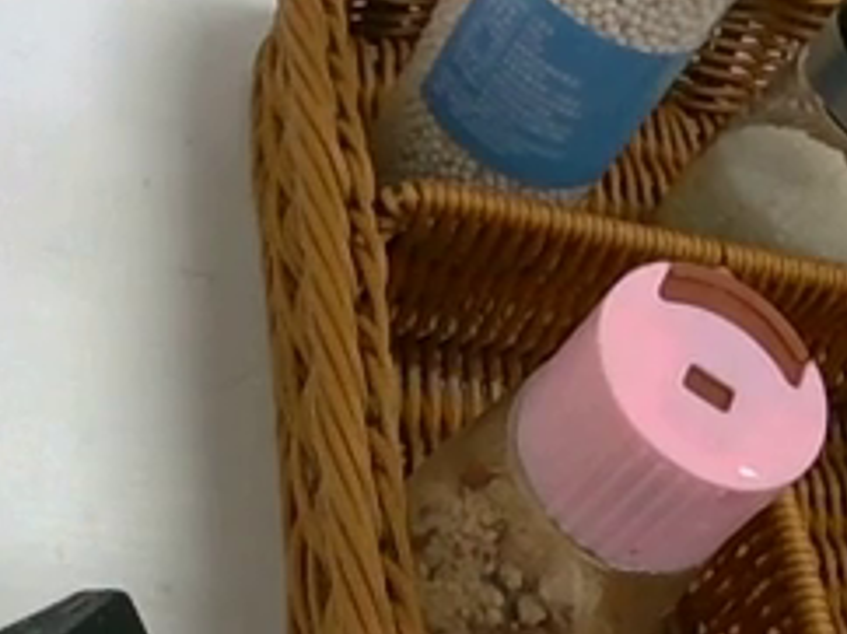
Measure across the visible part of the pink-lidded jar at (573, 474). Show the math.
Real span ≈ 4.9 cm
Edges: (501, 402), (687, 588)
Span in pixels = √((687 - 501)² + (588 - 402)²) = 263 px
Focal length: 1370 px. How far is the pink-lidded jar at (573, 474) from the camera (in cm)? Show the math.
Depth = focal length · real span / span in pixels = 1370 · 4.9 / 263 = 25.5 cm
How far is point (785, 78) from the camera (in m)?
0.366
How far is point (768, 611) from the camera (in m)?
0.310
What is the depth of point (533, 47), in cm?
30.9
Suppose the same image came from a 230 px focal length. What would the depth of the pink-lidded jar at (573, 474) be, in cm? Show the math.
Depth = focal length · real span / span in pixels = 230 · 4.9 / 263 = 4.3 cm
